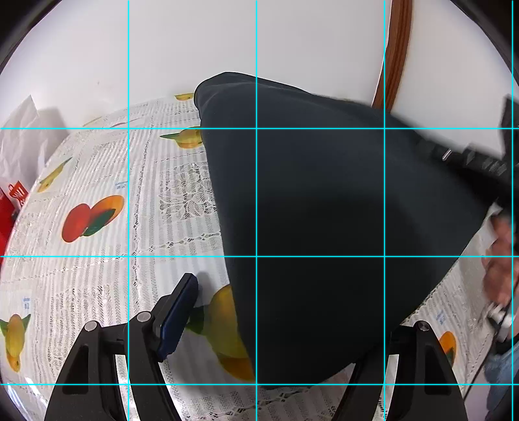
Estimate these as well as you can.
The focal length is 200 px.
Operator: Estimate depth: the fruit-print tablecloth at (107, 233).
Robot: 148 mm.
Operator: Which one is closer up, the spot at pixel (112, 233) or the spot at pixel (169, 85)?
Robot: The spot at pixel (112, 233).
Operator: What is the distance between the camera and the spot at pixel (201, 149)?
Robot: 238 mm.
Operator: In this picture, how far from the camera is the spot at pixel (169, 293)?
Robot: 123 mm.
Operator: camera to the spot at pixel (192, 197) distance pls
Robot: 182 mm.
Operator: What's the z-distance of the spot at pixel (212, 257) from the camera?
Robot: 145 mm.
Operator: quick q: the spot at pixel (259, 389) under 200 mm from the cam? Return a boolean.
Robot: True
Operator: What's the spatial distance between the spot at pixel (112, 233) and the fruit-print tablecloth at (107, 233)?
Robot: 7 mm.
